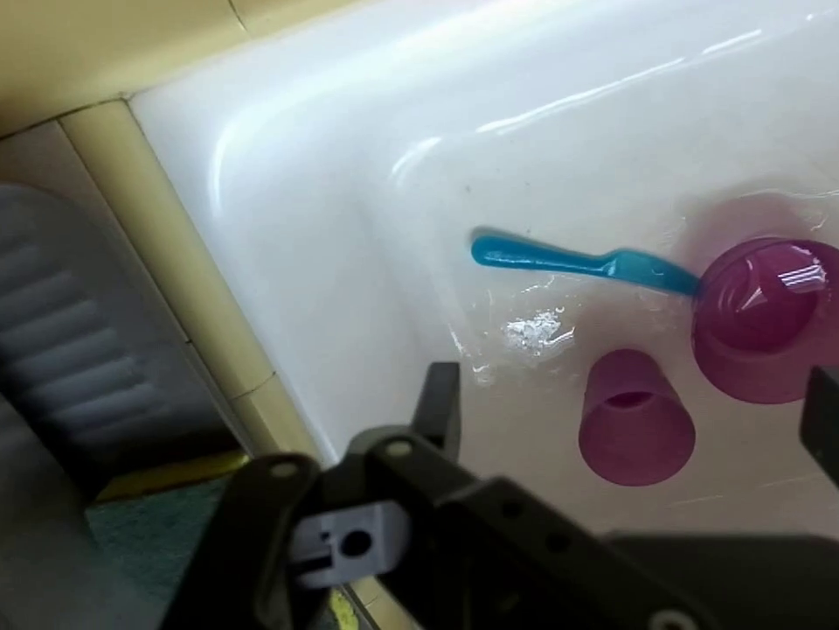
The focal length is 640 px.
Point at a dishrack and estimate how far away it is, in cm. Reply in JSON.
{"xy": [41, 298], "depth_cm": 24.9}
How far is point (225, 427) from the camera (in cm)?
26.7
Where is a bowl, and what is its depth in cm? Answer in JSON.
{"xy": [782, 325], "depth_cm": 47.3}
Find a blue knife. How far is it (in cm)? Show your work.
Location: (582, 259)
Endpoints: (470, 244), (698, 279)
Apparent size = sqrt((698 - 470)^2 + (279 - 244)^2) = 231 px
Physical size: about 16.6 cm
Distance from the camera = focal length * physical size / apparent size = 640 * 16.6 / 231 = 46.0 cm
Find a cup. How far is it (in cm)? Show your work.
Location: (637, 429)
Endpoints: (592, 366), (663, 480)
Apparent size = sqrt((663 - 592)^2 + (480 - 366)^2) = 134 px
Physical size: about 9.8 cm
Distance from the camera = focal length * physical size / apparent size = 640 * 9.8 / 134 = 46.8 cm
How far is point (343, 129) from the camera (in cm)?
38.8
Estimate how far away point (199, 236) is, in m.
0.307
